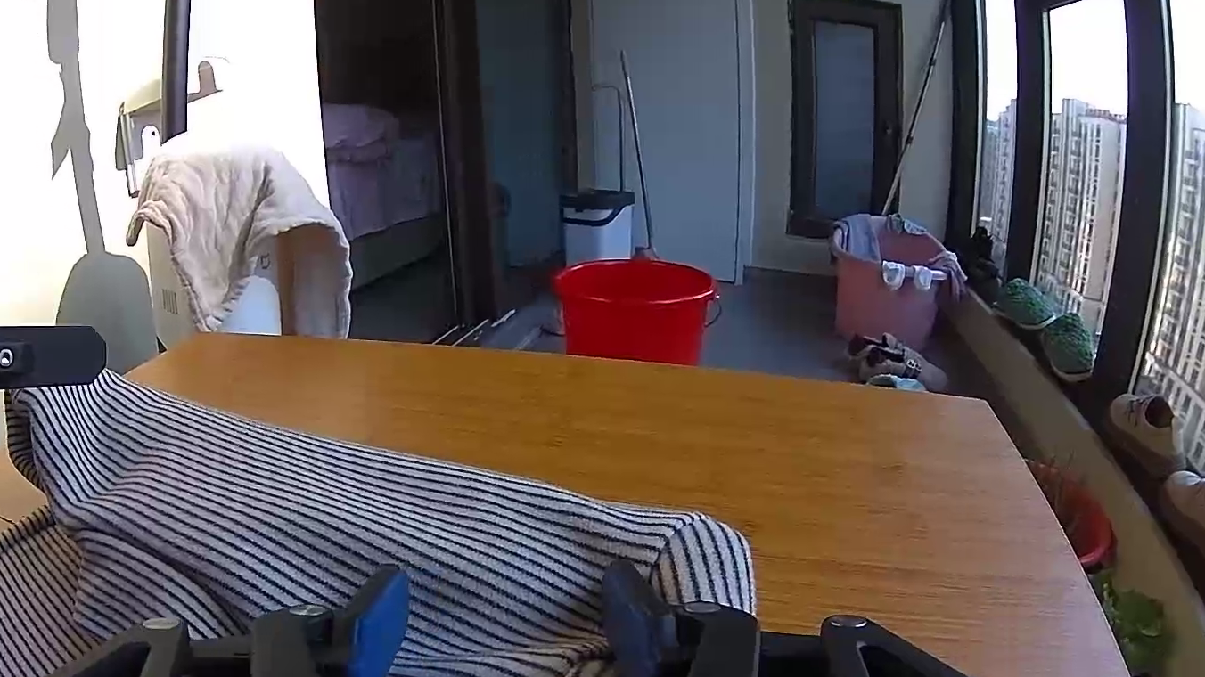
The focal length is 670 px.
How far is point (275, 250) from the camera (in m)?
0.59
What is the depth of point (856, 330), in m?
1.80
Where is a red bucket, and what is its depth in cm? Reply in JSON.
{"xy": [640, 307], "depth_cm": 119.5}
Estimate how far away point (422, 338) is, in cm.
188.6
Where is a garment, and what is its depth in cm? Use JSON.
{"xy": [219, 203], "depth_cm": 51.4}
